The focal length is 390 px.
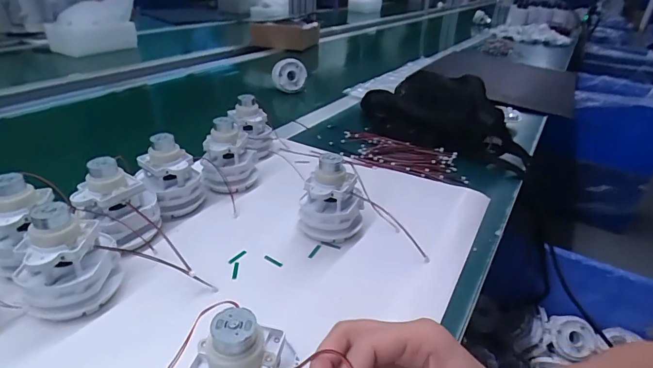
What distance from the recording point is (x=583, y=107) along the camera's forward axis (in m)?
1.813

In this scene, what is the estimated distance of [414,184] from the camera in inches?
21.03

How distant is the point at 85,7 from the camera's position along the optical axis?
1085mm

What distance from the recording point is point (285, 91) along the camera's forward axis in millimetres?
845

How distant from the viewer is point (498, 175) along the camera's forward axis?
22.57 inches

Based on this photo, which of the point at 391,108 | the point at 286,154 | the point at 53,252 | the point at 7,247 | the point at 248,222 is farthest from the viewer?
the point at 391,108

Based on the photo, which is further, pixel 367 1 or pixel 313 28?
pixel 367 1

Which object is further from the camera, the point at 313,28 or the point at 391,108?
the point at 313,28

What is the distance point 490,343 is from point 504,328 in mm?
89

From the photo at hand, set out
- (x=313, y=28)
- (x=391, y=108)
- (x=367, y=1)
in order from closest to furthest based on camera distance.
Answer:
(x=391, y=108), (x=313, y=28), (x=367, y=1)

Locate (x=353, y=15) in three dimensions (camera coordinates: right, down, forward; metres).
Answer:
(0.164, -1.009, 2.321)

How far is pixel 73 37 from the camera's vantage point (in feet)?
3.549

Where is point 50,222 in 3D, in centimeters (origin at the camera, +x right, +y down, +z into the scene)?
(-19.9, 2.8, 28.0)

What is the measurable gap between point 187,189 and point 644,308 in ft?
2.482

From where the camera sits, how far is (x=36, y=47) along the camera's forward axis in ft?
4.132

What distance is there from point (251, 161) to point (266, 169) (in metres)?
0.032

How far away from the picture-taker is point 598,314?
70.9cm

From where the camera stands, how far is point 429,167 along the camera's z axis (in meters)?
0.559

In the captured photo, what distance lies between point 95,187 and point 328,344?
0.869 ft

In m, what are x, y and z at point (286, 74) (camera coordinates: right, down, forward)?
(-0.085, -0.234, 0.829)

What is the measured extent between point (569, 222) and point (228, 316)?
206.6cm

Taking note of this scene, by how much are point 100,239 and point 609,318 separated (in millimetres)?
818
